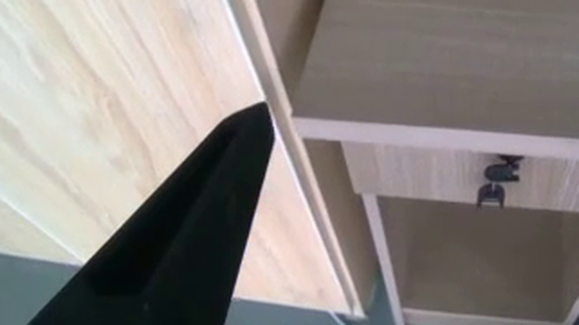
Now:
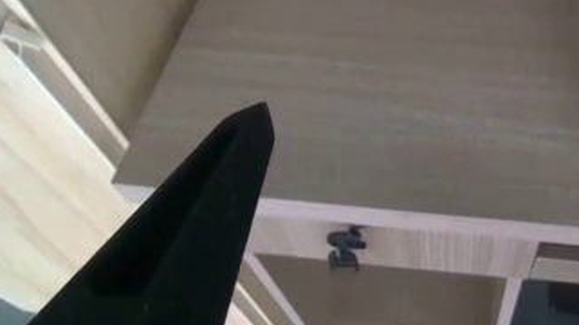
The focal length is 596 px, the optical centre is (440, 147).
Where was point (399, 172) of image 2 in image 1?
[561, 108]
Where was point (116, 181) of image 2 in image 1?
[294, 115]
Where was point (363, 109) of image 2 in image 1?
[517, 52]
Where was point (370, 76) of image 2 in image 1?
[518, 23]
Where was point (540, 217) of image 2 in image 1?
out of view
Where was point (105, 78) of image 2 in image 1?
[274, 22]
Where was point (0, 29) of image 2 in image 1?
out of view
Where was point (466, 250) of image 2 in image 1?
out of view
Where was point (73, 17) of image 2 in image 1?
out of view
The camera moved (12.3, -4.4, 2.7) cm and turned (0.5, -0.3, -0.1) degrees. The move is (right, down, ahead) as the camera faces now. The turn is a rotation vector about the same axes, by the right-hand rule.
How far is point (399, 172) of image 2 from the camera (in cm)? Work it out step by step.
Match in image 1: (561, 108)
Lens distortion: small
Corrected for the turn = (561, 108) rotated by (-0.5, 0.3, 0.1) degrees = (564, 113)
Shift in x = 564 - 399 = 165 px
Pixels from centre = 564 - 440 = 124 px
Depth = (focal length × move right - pixels from centre × move ahead) / shift = (596 × 12.3 - 124 × 2.7) / 165 = (7330.8 - 334.8) / 165 = 6996 / 165 = 42.4 cm
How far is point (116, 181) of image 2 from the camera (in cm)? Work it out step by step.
Match in image 1: (294, 115)
Lens distortion: small
Corrected for the turn = (294, 115) rotated by (-0.5, 0.3, 0.1) degrees = (297, 120)
Shift in x = 297 - 116 = 181 px
Pixels from centre = 297 - 440 = -143 px
Depth = (focal length × move right - pixels from centre × move ahead) / shift = (596 × 12.3 - (-143) × 2.7) / 181 = (7330.8 - (-386.1)) / 181 = 7716.9 / 181 = 42.6 cm
